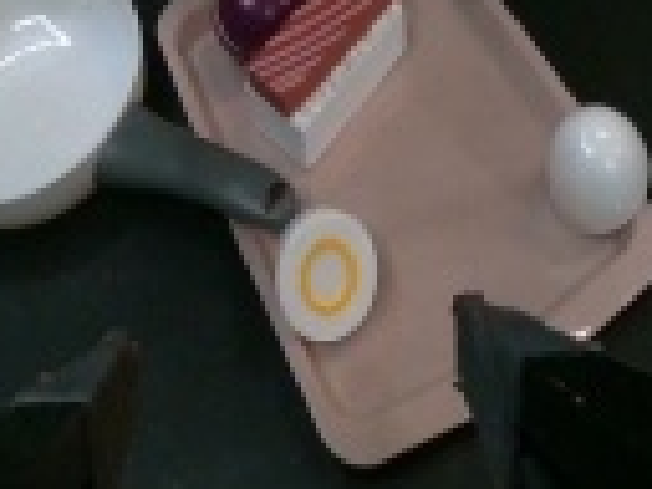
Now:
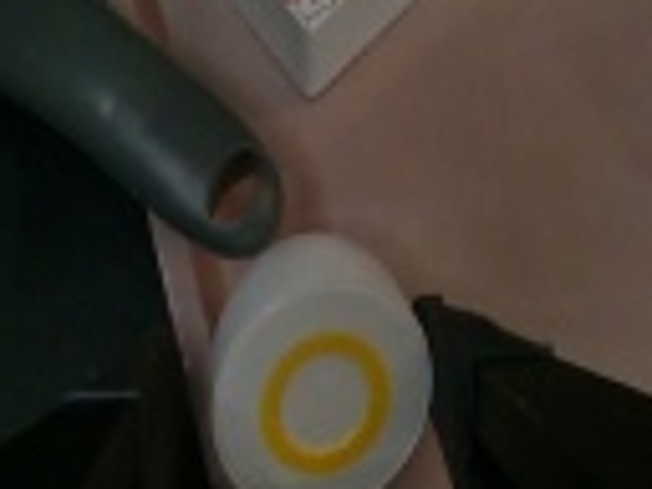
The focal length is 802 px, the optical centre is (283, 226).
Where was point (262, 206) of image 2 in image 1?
[288, 206]
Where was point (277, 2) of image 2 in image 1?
[285, 121]
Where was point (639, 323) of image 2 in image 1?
[484, 233]
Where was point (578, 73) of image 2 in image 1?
[444, 127]
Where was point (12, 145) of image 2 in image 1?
[159, 225]
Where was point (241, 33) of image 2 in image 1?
[269, 147]
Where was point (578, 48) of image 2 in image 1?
[442, 116]
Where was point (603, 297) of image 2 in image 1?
[466, 226]
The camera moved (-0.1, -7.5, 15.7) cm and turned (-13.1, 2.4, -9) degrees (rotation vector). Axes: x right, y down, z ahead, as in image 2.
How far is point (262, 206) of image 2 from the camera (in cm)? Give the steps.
Match in image 1: (288, 206)
Lens distortion: small
Corrected for the turn = (288, 206) rotated by (13.1, -2.4, 9) degrees = (272, 17)
Shift in y = 17 − 206 = -189 px
Pixels from centre = 17 − 226 = -209 px
Depth = (focal length × move down − pixels from centre × move ahead) / shift = (802 × (-7.5) − (-209) × 15.7) / (-189) = (-6015 − (-3281.3)) / (-189) = -2733.7 / (-189) = 14.5 cm
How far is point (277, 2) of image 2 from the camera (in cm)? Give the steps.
Match in image 1: (285, 121)
Lens distortion: small, but non-square pixels can throw off triangulation
Estimated depth ≈ 16.7 cm
